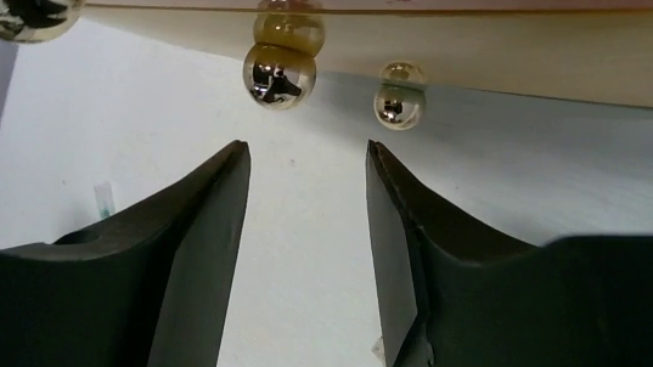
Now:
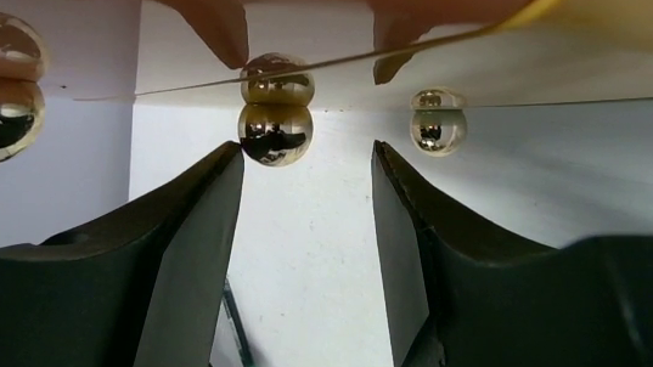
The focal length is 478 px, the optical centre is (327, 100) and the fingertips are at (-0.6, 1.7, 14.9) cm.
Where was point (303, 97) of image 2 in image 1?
[314, 47]
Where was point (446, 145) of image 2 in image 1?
[405, 120]
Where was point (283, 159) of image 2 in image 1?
[282, 103]
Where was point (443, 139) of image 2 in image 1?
[403, 114]
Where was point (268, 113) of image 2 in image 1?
[279, 57]
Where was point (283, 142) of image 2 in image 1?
[284, 88]
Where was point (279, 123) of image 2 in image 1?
[283, 68]
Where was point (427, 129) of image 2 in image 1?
[391, 103]
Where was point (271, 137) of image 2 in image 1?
[275, 81]
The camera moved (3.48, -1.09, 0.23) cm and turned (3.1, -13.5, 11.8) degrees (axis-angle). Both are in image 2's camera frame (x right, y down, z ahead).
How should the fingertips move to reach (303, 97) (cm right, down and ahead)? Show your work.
Same point in image 1: (314, 47)
Lens distortion: small
Without the rotation = (314, 47) rotated by (-3.1, 13.5, -11.8) degrees = (419, 64)
Shift in x = 419 - 303 = 116 px
Pixels from centre = 419 - 327 = 92 px
Depth = (focal length * move right - pixels from centre * move ahead) / shift = (478 * 3.48 - 92 * 0.23) / 116 = (1663.44 - 21.16) / 116 = 1642.28 / 116 = 14.2 cm
Right of the camera = (x - centre x) * depth / focal length = (303 - 327) * 14.2 / 478 = -0.7 cm
Down from the camera = (y - centre y) * depth / focal length = (97 - 100) * 14.2 / 478 = -0.1 cm
From the fingertips = (right, down, depth) - fingertips = (-0.7, -0.1, 14.2) - (-0.6, 1.7, 14.9) = (-0.1, -1.8, -0.7) cm
Between the fingers? maybe
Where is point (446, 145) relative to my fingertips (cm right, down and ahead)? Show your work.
Same point in image 1: (405, 120)
Lens distortion: small
Without the rotation = (405, 120) rotated by (-3.1, 13.5, -11.8) degrees = (533, 118)
Shift in x = 533 - 446 = 87 px
Pixels from centre = 533 - 327 = 206 px
Depth = (focal length * move right - pixels from centre * move ahead) / shift = (478 * 3.48 - 206 * 0.23) / 87 = (1663.44 - 47.38) / 87 = 1616.06 / 87 = 18.6 cm
Right of the camera = (x - centre x) * depth / focal length = (446 - 327) * 18.6 / 478 = 4.6 cm
Down from the camera = (y - centre y) * depth / focal length = (145 - 100) * 18.6 / 478 = 1.8 cm
From the fingertips = (right, down, depth) - fingertips = (4.6, 1.8, 18.6) - (-0.6, 1.7, 14.9) = (5.2, 0.1, 3.7) cm
Between the fingers? no
